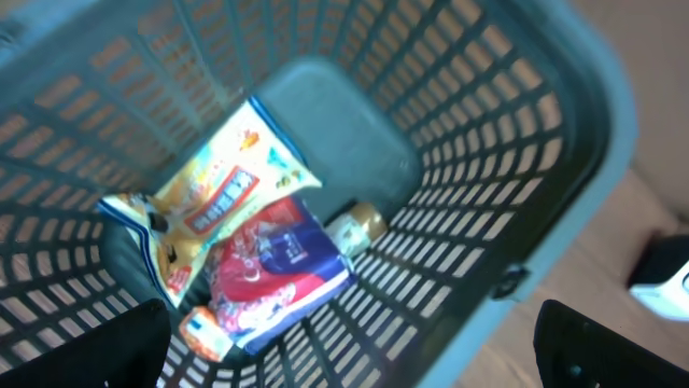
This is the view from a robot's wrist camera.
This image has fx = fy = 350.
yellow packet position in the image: (214, 189)
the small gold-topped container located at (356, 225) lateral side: Right.
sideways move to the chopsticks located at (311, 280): Not in frame.
